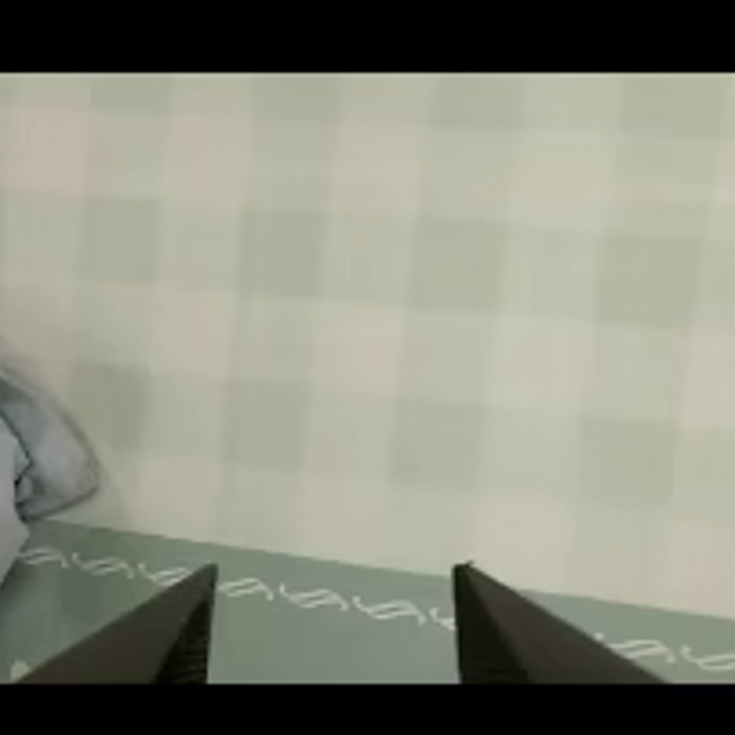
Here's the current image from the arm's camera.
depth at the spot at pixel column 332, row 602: 38 centimetres.
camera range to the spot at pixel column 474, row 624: 17 centimetres.
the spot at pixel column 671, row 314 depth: 37 centimetres.
